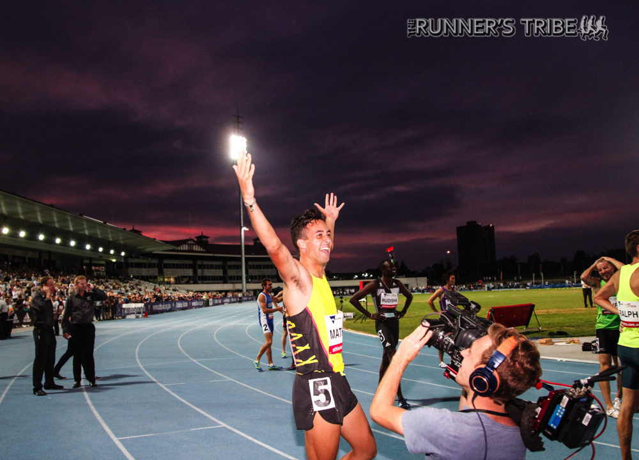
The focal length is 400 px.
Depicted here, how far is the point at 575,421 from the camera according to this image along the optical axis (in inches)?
64.4

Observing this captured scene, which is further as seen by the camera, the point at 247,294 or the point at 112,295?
the point at 247,294

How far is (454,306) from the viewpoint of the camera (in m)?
2.77

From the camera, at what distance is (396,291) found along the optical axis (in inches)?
272

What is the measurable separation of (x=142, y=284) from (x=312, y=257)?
172 ft

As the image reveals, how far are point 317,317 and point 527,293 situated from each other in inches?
2138

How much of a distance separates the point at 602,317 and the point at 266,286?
732 cm

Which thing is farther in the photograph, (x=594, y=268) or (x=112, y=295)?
(x=112, y=295)

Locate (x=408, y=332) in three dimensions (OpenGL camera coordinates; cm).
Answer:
(345, -400, -1556)

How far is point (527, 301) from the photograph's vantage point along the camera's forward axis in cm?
3136

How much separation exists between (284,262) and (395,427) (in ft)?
4.17

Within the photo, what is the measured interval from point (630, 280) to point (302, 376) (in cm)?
339

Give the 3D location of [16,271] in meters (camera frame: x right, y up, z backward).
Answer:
(-25.83, -3.51, -34.00)

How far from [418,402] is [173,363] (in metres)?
7.37

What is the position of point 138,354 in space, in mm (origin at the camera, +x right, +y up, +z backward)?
(-5805, -4017, -12836)

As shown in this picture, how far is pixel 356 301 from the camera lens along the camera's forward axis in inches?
298

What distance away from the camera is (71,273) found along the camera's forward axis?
1690 inches

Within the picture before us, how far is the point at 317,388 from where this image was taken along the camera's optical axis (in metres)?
2.81

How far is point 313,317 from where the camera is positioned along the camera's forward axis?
117 inches

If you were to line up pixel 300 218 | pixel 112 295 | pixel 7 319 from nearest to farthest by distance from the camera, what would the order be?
pixel 300 218
pixel 7 319
pixel 112 295

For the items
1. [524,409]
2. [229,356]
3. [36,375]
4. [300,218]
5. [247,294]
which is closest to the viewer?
[524,409]

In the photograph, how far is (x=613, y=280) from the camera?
4.44 m
